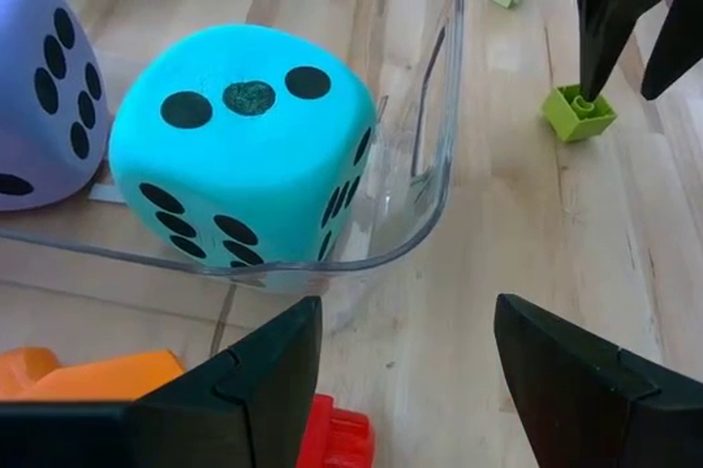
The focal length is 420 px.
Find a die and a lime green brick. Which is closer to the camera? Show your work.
Die: at (242, 131), depth ≈ 13.9 cm
Lime green brick: at (577, 117), depth ≈ 26.4 cm
Depths: 13.9 < 26.4
Closer to the camera: die
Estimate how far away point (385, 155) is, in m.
0.251
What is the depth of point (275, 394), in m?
0.070
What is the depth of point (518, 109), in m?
0.287
